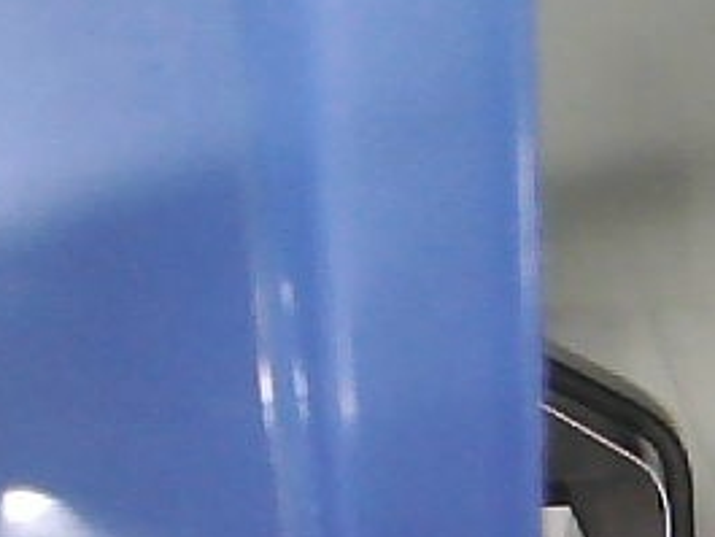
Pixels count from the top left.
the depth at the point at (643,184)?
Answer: about 99 cm
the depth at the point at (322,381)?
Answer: about 10 cm
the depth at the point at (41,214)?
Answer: about 14 cm
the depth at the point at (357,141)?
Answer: about 9 cm
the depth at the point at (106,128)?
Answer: about 14 cm
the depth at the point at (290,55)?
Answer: about 12 cm
